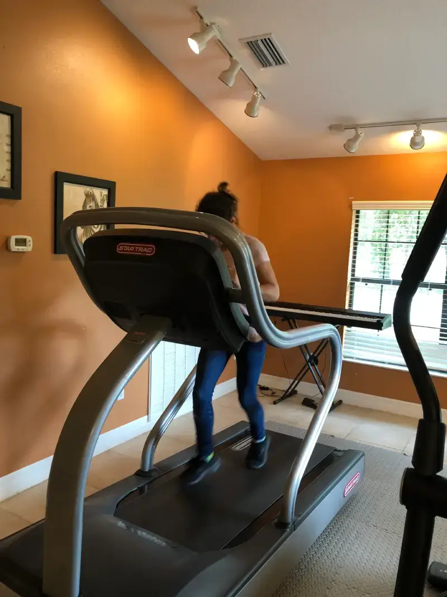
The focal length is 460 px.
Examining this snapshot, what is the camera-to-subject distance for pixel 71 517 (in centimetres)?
125

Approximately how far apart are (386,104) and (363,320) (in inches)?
73.2

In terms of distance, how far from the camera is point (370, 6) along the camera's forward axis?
2324mm

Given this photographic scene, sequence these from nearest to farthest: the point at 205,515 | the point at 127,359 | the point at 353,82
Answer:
1. the point at 127,359
2. the point at 205,515
3. the point at 353,82

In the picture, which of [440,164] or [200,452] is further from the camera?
[440,164]

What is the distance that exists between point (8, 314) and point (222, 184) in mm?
1334

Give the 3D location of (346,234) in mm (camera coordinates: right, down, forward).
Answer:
(1122, -583, 4195)

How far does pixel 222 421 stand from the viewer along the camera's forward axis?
144 inches

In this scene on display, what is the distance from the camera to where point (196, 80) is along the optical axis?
3326mm

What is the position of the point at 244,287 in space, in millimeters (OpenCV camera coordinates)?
(60, -32, 1310)

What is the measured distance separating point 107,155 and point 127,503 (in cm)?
201

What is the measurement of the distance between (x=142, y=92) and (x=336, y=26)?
129 cm

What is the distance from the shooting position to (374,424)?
377cm

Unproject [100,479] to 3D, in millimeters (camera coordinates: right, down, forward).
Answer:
(-711, 1050, 2658)

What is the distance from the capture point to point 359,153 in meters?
4.05

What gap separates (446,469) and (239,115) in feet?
9.91

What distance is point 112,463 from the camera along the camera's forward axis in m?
2.86

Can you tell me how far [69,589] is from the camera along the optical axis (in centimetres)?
128

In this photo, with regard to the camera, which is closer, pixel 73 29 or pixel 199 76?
pixel 73 29

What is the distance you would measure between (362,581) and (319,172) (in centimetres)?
336

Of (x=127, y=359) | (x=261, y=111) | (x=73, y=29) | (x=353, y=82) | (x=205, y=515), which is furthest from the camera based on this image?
(x=261, y=111)

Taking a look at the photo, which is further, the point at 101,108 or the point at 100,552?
the point at 101,108

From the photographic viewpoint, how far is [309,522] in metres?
2.01
